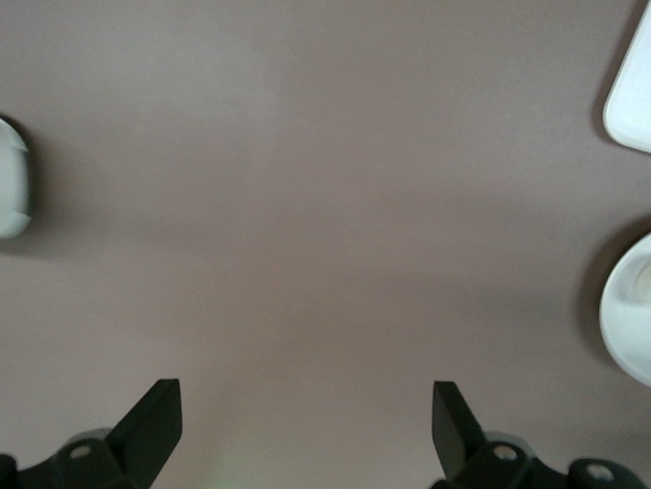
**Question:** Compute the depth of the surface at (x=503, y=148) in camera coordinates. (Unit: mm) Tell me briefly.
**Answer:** About 439 millimetres.

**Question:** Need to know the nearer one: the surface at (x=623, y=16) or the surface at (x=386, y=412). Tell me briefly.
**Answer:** Going with the surface at (x=623, y=16).

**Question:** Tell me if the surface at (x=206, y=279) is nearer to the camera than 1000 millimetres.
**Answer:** Yes

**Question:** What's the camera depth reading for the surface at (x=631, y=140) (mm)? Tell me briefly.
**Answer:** It's roughly 426 millimetres from the lens.

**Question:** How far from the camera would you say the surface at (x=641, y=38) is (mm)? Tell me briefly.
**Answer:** 400 millimetres from the camera.

